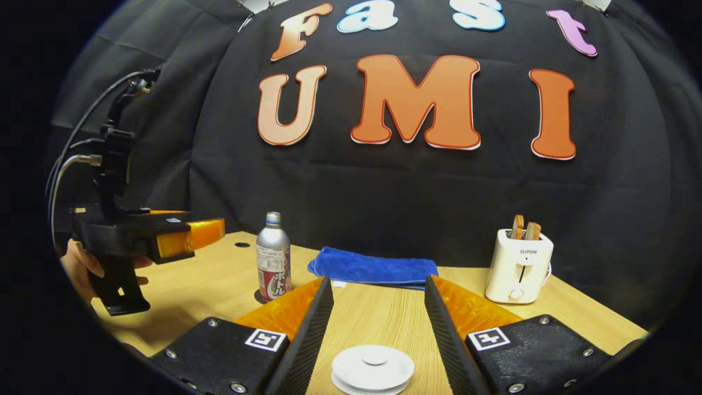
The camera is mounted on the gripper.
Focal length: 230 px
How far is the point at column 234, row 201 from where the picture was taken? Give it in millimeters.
894
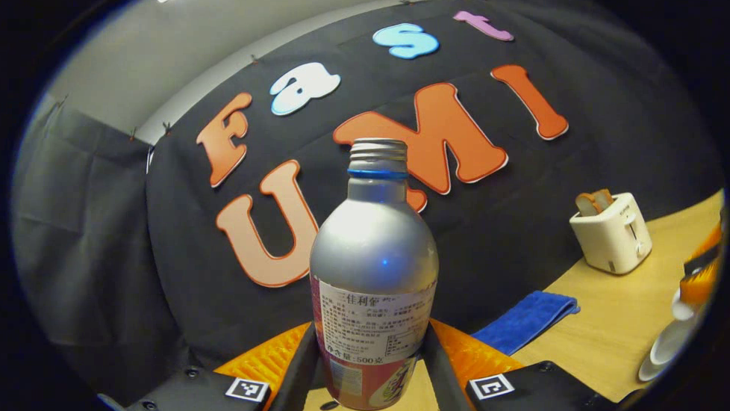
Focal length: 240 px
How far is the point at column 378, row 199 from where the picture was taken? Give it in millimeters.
96
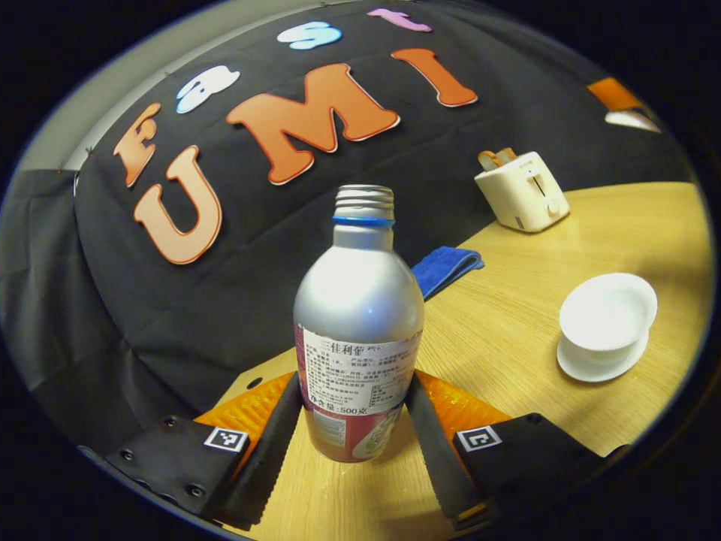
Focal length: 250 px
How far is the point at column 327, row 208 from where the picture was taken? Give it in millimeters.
568
